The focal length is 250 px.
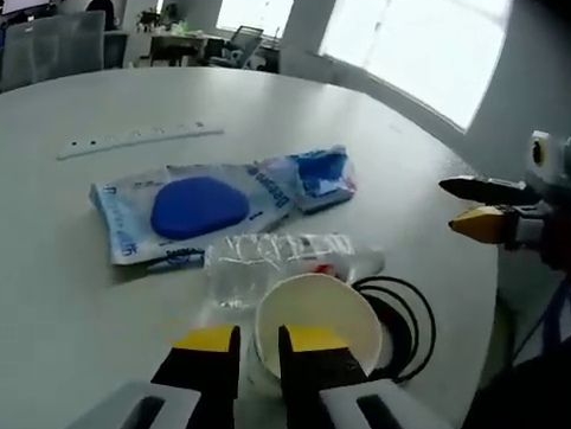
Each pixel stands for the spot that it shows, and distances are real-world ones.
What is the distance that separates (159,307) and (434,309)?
298mm

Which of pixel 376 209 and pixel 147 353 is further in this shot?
pixel 376 209

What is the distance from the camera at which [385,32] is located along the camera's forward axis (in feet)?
5.743

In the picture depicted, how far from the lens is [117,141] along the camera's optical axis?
32.8 centimetres

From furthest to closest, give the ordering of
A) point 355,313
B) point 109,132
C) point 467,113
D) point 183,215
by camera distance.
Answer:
point 467,113 → point 109,132 → point 183,215 → point 355,313

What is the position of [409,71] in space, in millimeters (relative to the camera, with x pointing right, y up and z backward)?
(1114, 1246, -1766)

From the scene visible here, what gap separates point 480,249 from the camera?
37.7cm

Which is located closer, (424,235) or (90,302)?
(90,302)

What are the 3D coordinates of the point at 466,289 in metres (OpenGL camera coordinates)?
(0.267, -0.112, -0.288)

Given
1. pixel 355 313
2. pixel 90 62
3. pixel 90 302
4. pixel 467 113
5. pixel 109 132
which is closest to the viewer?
pixel 355 313

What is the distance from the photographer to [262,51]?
7.030 ft

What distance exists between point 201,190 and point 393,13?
2.504 m

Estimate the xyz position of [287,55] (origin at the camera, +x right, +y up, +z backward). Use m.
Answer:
(0.028, 1.330, -1.802)

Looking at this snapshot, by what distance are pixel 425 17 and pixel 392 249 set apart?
7.618 ft

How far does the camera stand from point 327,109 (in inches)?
26.48

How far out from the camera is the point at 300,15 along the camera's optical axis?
7.357 feet

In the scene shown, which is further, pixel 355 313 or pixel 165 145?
pixel 165 145

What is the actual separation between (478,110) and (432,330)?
79.80 inches

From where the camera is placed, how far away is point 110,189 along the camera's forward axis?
22.5cm

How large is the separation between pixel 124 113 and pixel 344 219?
0.456 meters

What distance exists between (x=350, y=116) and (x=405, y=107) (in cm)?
162.4

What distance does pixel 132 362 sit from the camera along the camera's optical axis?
0.142 meters

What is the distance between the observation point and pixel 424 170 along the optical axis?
0.553 metres
